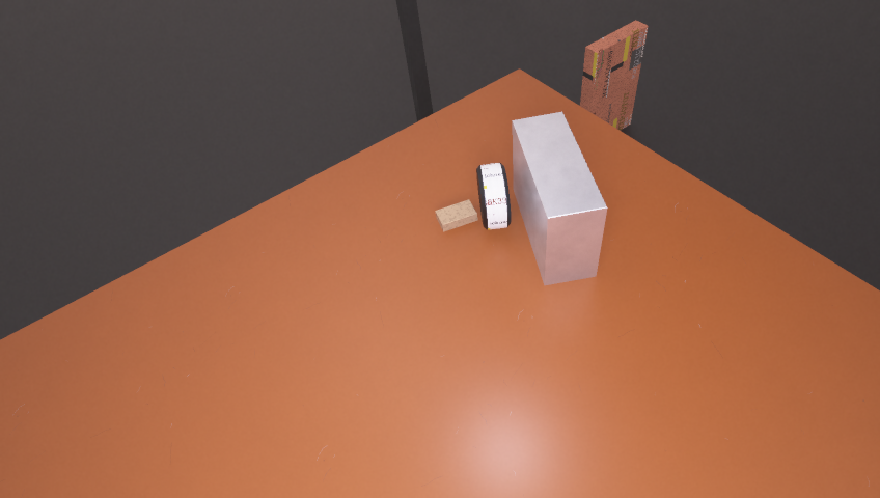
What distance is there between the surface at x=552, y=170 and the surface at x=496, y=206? 89 mm
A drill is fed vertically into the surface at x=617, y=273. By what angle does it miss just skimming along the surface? 90 deg
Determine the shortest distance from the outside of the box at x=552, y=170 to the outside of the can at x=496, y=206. 16 mm
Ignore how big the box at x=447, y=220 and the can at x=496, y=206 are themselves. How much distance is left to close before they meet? 5 mm
